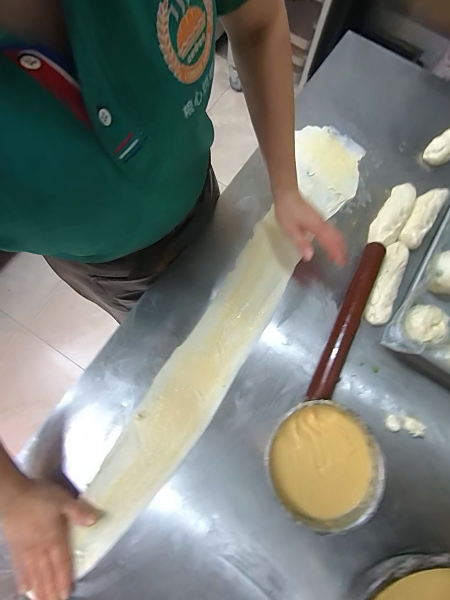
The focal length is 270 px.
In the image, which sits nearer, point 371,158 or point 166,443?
point 166,443

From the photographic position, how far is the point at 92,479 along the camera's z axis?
0.42m

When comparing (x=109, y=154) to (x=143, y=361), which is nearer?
(x=109, y=154)

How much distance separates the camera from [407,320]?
0.47 metres

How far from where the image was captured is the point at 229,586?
15.61 inches

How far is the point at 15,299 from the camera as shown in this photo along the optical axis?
1.32 meters

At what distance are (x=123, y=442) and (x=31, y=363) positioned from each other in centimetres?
117.5

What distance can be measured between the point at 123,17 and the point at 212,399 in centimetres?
45.1

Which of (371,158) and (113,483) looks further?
(371,158)

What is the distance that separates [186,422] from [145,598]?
0.807 feet

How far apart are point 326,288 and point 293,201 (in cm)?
17.9

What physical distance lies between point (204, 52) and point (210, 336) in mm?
376

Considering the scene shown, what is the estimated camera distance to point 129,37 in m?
0.17

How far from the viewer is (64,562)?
385 millimetres

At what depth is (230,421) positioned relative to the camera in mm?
460

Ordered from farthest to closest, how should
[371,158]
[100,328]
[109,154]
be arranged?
[100,328] > [371,158] > [109,154]

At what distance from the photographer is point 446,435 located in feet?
1.54

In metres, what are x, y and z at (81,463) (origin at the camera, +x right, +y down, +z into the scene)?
(-0.224, 0.256, 0.423)

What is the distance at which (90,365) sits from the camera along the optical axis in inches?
18.64

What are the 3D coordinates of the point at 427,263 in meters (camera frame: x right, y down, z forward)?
(0.374, -0.066, 0.506)

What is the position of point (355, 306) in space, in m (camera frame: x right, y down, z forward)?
(0.238, 0.012, 0.496)

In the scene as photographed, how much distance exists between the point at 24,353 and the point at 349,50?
1686 mm

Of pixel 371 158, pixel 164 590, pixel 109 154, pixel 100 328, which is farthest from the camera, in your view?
pixel 100 328
